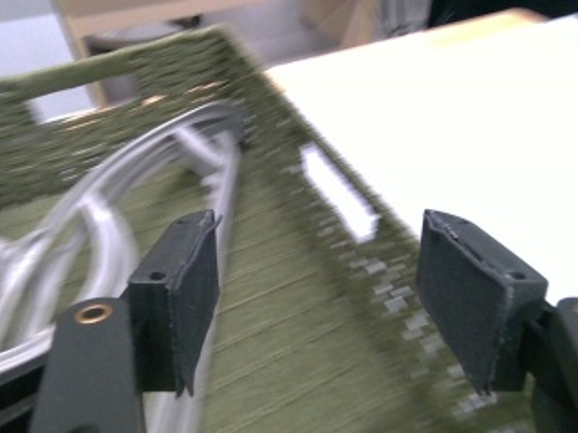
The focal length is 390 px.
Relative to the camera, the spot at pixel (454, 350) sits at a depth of 3.4in.
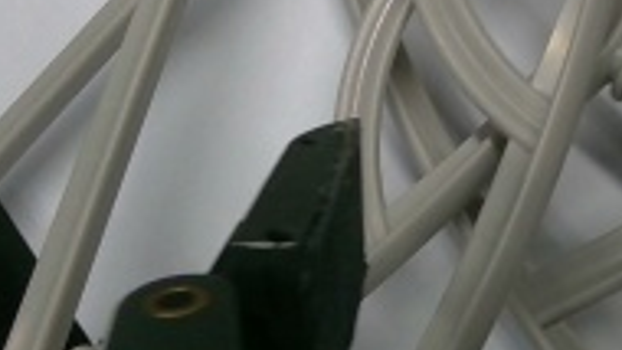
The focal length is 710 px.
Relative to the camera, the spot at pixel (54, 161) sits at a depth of 7.4in.
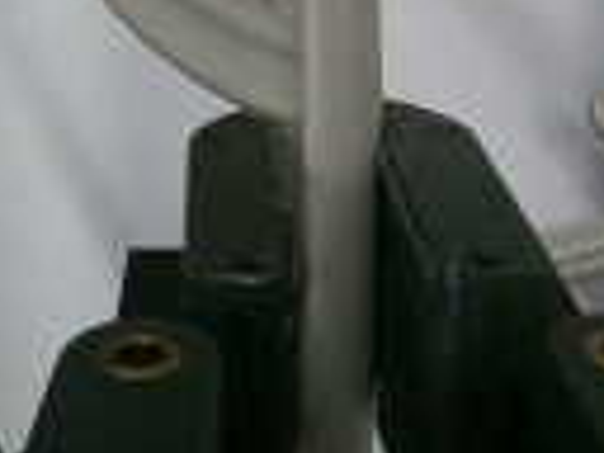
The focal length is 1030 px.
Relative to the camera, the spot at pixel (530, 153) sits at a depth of 8.3in.
